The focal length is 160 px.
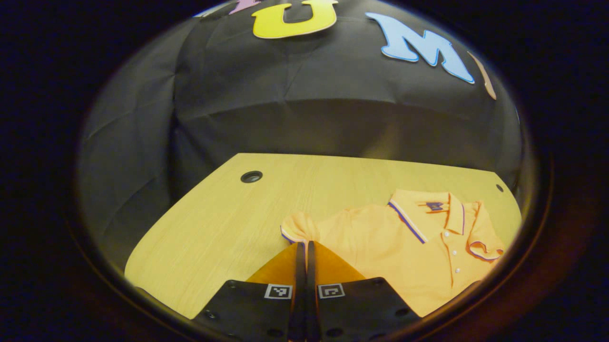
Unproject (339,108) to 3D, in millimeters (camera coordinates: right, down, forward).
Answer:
(93, -198, 352)

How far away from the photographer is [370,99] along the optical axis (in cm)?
31.6

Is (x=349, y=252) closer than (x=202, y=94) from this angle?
Yes

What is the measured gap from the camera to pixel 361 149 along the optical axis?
40.0 cm

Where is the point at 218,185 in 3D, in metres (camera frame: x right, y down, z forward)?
(-0.199, 0.028, 0.314)

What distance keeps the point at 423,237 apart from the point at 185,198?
0.456m

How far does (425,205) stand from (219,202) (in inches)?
15.20

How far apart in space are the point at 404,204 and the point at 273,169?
0.302 m

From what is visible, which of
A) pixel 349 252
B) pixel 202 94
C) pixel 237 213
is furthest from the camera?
pixel 202 94

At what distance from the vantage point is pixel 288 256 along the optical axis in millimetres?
106

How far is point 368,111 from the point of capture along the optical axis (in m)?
0.334

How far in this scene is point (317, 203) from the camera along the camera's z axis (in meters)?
0.259

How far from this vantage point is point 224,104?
424 millimetres

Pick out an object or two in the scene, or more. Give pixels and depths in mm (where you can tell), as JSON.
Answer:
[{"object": "black cloth wall", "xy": [333, 104], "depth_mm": 351}, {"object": "collar", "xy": [428, 209], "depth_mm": 195}, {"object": "orange short-sleeved polo shirt", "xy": [380, 237], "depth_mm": 179}, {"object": "pale wood-grain table", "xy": [213, 223], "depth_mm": 209}, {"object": "button placket", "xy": [452, 258]}]

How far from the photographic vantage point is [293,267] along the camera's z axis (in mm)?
89

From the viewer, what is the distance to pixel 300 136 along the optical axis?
0.428 meters

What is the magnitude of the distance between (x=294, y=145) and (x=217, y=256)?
0.383 meters

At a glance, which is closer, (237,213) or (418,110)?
(237,213)
